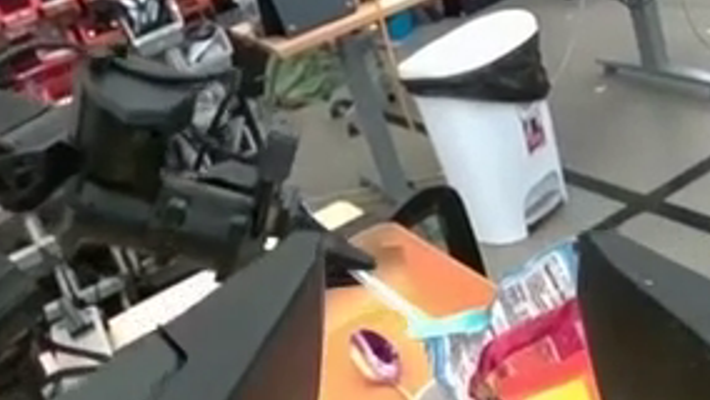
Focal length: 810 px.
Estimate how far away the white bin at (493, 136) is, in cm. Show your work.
Actual size ≈ 64.1 cm
Opposite edges: (459, 27), (541, 215)
Size in the image = √((541 − 459)² + (215 − 27)²) = 205 px
Distance from the camera = focal length × actual size ÷ size in the image = 810 × 64.1 ÷ 205 = 253.3 cm
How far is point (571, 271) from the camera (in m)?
0.47
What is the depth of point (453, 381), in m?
0.44
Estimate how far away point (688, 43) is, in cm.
351.5
